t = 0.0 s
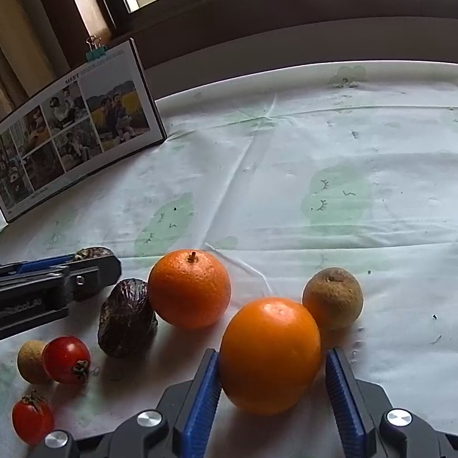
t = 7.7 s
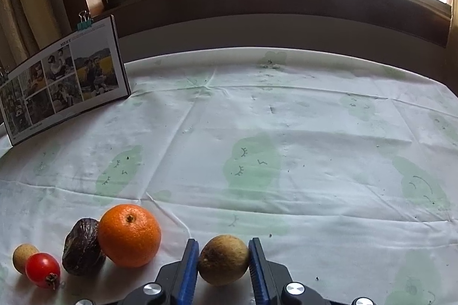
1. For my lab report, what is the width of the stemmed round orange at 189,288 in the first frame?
0.040 meters
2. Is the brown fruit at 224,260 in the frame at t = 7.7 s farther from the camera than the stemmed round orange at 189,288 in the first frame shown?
no
